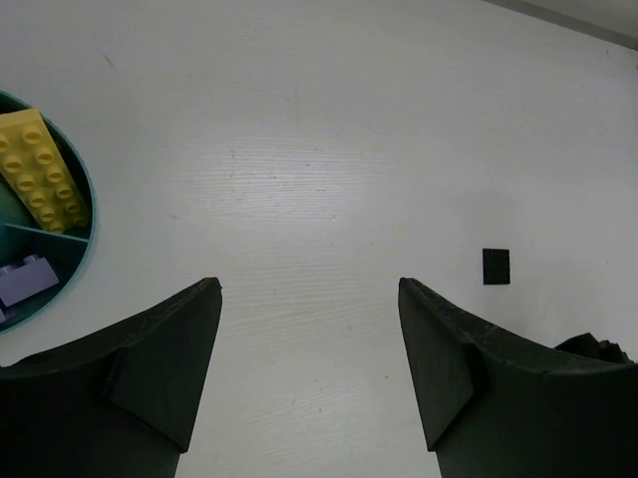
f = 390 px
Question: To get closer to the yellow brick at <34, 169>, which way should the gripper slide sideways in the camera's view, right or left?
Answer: Left

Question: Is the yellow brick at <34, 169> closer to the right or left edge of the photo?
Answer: Left

